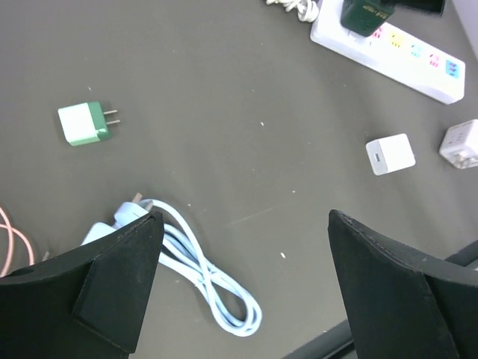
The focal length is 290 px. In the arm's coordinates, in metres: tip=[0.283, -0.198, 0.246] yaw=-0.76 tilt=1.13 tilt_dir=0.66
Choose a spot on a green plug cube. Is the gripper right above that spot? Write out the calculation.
Green plug cube: at (362, 16)
Where the gripper would land: (194, 235)
Offset right in the image: about 0.231 m
Offset up in the image: about 0.320 m
Image right, in the arm's axes = (cos(yaw), sin(yaw)) = (cos(-0.76), sin(-0.76)) = (0.725, -0.689)
Image up, in the arm's axes = (-sin(yaw), cos(yaw)) = (0.689, 0.725)
Move = offset right * image right + offset up * image up = 0.231 * (0.725, -0.689) + 0.320 * (0.689, 0.725) = (0.388, 0.073) m
Target = tip + move = (0.283, -0.198) + (0.388, 0.073) = (0.671, -0.125) m
Length of the move = sqrt(0.388^2 + 0.073^2) = 0.395 m
Lined up (within 0.02 m)? 0.395 >= 0.02, so no
